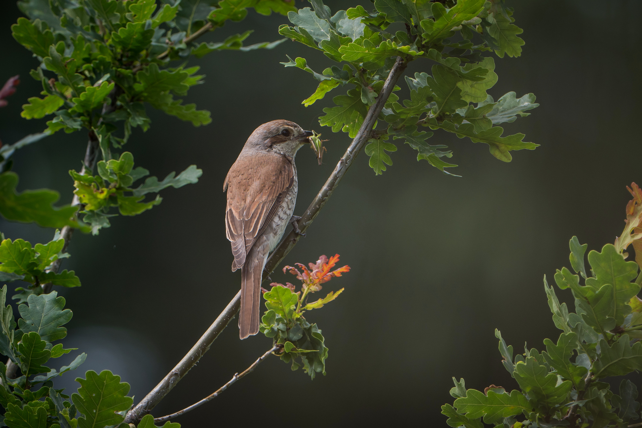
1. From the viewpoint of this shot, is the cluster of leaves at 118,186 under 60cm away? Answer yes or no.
yes
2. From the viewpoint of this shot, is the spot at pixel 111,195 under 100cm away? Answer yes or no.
yes
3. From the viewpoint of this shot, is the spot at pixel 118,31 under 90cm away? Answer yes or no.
yes
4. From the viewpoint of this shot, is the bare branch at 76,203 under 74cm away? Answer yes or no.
yes
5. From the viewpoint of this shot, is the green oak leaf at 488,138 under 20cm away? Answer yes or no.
no
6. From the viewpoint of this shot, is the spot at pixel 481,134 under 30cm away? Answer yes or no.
no
